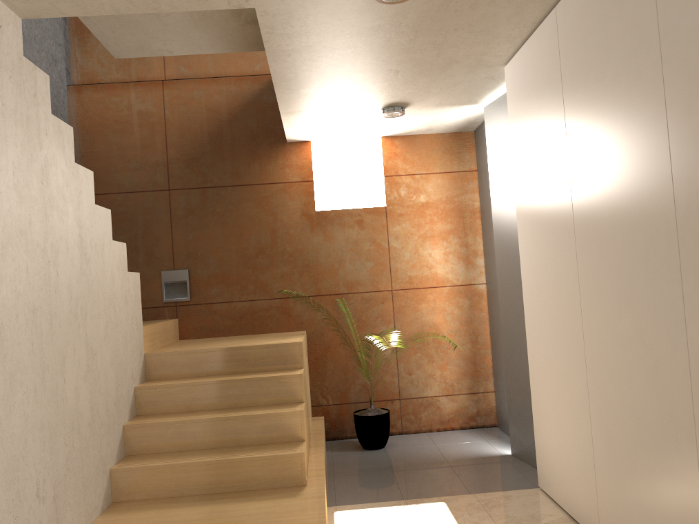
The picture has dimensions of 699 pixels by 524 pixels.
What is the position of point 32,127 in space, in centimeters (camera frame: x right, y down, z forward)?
(-138, -59, 267)

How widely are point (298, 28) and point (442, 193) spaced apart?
2.57m

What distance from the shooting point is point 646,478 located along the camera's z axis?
2.31 metres

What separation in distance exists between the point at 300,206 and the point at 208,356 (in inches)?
63.8

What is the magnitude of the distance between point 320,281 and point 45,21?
2.98 meters

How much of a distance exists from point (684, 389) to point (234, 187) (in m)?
3.89

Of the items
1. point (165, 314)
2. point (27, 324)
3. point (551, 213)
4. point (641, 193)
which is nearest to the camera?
point (641, 193)

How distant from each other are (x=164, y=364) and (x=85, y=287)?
3.61 ft

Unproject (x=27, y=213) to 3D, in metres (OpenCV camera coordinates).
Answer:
(-1.35, -0.20, 2.56)

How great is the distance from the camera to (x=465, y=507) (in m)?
3.33

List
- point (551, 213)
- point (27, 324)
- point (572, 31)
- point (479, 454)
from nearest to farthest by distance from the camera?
point (27, 324) < point (572, 31) < point (551, 213) < point (479, 454)

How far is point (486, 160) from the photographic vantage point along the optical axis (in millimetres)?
4929

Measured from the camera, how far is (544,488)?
11.3 ft

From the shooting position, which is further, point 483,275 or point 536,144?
point 483,275

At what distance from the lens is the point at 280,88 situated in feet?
12.4

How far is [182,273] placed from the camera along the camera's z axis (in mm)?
5071

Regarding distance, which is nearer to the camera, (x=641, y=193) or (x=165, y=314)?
(x=641, y=193)

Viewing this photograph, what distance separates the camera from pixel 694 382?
1.97 meters

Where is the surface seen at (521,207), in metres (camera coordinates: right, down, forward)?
(0.99, -0.31, 3.51)

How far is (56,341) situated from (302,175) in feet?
9.22

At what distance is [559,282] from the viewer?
119 inches

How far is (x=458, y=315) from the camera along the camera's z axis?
5.18 metres

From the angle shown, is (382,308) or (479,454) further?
(382,308)
